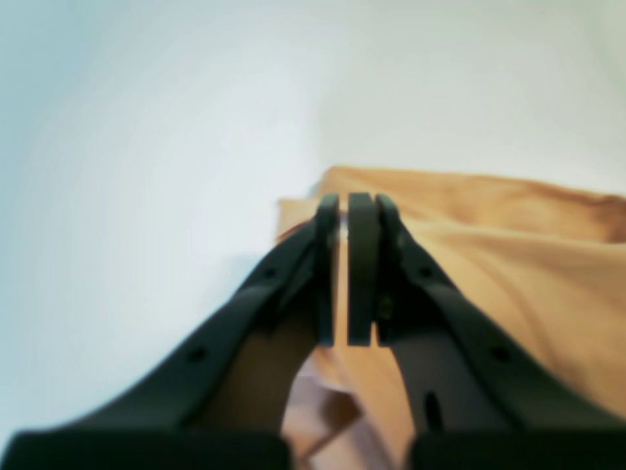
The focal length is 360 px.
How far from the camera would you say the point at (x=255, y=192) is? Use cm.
About 23.3 cm.

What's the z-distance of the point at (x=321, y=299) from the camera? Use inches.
About 3.8 in.

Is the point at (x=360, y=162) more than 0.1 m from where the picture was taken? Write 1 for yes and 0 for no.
1

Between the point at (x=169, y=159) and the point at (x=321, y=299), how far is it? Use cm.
About 19.6 cm.

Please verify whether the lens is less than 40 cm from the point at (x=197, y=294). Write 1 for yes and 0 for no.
1

